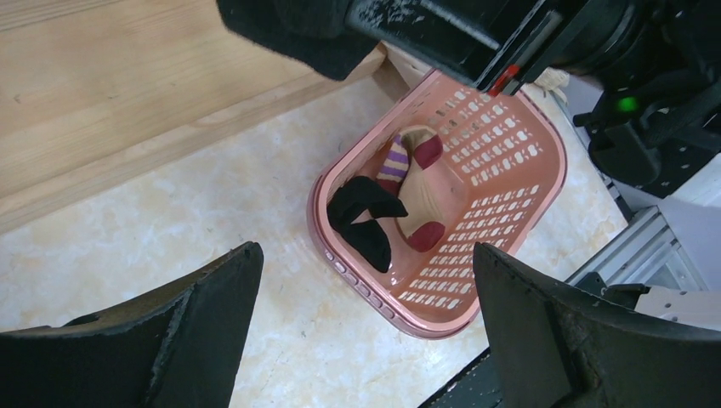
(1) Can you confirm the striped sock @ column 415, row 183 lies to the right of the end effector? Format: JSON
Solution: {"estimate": true}
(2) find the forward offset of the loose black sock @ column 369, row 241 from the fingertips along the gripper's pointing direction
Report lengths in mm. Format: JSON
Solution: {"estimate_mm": 196}
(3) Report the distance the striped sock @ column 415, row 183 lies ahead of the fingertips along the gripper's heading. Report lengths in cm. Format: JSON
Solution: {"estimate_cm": 27.4}
